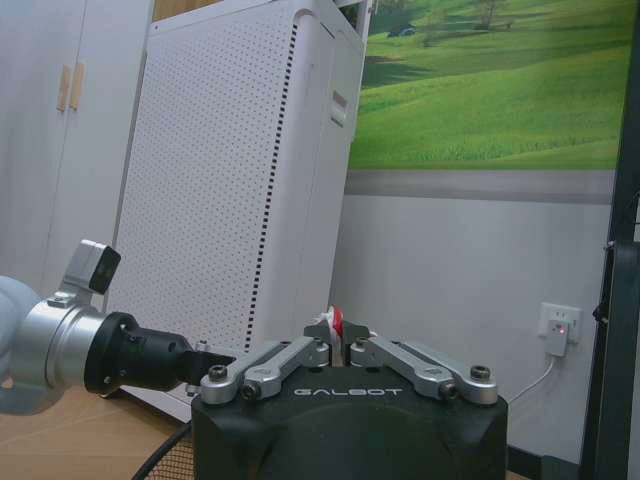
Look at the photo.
Operator: What's the distance to pixel (412, 221) from the camera position? Use mm. Say it as you would aloud.
Robot: one thousand one hundred eighty-eight millimetres
Operator: Could you estimate how far pixel (254, 269) is from the camera? Use mm. Say it as you would aloud.
Robot: eight hundred nineteen millimetres
Operator: Estimate the camera's range to pixel (388, 316). Use mm. Say it as you would aloud.
Robot: one thousand two hundred one millimetres
